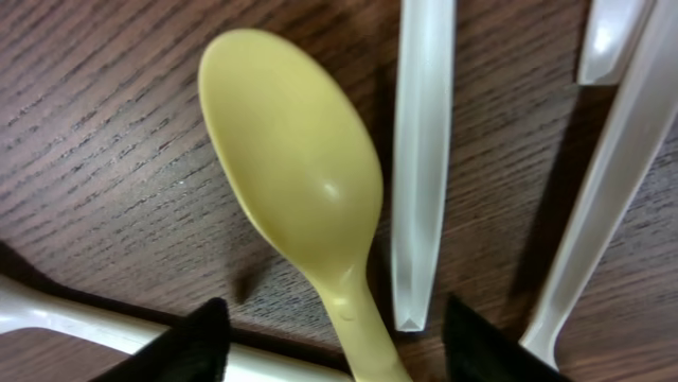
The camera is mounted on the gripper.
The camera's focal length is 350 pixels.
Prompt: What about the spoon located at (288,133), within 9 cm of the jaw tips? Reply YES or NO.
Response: YES

